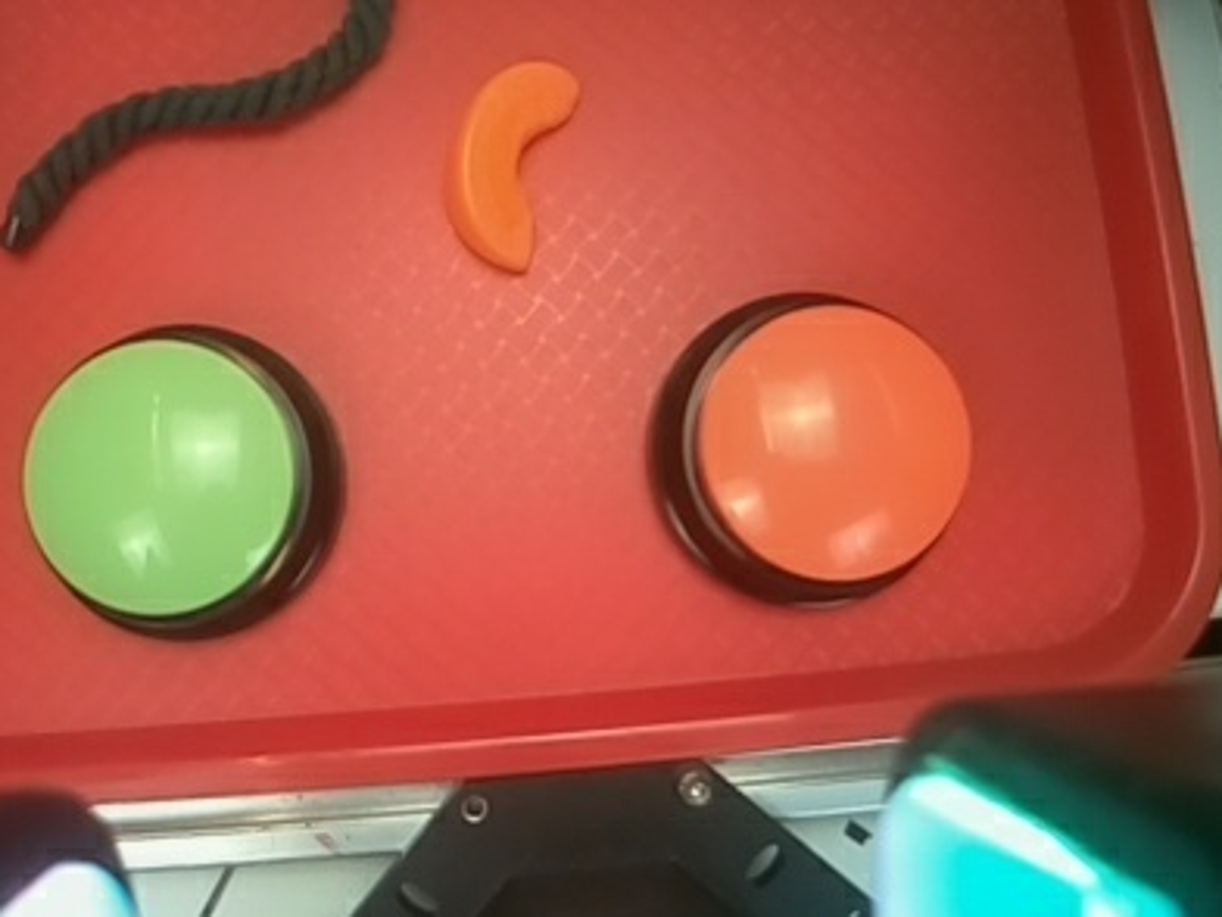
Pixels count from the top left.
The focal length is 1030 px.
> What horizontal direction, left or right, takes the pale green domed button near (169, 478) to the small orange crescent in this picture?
Right.
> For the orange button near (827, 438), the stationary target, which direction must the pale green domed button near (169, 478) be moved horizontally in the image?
Right.
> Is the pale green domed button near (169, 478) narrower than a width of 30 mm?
Nope.
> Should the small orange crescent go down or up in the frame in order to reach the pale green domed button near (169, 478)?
Down.
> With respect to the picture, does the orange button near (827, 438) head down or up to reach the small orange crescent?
Up.
